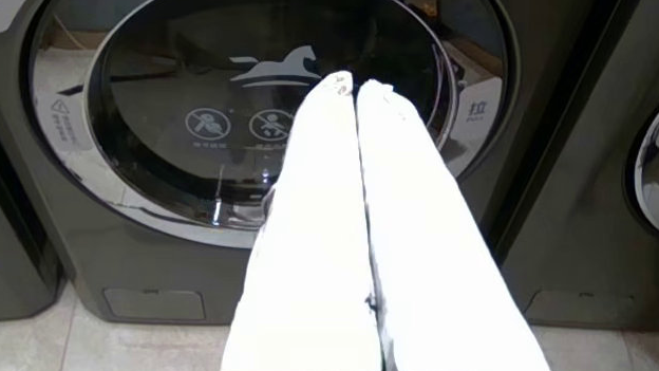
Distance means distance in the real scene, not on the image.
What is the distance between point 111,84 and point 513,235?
65.3cm

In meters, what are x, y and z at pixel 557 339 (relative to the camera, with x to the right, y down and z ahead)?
(0.403, 0.273, 1.278)

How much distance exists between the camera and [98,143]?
79.8 centimetres

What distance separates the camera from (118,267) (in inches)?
41.61

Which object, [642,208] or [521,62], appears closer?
[521,62]

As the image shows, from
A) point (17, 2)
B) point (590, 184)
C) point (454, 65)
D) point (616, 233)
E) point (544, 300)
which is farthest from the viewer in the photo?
point (544, 300)

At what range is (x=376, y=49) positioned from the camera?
729mm

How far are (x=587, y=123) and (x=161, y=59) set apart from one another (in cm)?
51.1

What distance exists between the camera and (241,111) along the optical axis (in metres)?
0.789

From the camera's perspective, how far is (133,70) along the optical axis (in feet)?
2.388

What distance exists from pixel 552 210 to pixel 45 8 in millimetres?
714

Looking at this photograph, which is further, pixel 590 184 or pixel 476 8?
pixel 590 184

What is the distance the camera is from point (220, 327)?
1.250 metres

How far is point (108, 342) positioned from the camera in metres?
1.218

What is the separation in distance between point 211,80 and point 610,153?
49.7 centimetres

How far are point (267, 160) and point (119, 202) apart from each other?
20.6 cm

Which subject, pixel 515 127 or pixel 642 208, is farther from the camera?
pixel 642 208

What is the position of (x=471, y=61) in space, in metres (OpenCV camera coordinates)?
(0.151, -0.133, 0.749)

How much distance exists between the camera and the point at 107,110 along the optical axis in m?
0.775

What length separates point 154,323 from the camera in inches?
48.39

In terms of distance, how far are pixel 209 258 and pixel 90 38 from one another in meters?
0.447

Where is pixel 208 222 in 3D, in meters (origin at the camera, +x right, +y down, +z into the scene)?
(-0.164, 0.049, 0.939)

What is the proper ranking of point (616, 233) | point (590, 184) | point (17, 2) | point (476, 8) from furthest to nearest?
point (616, 233) > point (590, 184) > point (476, 8) > point (17, 2)
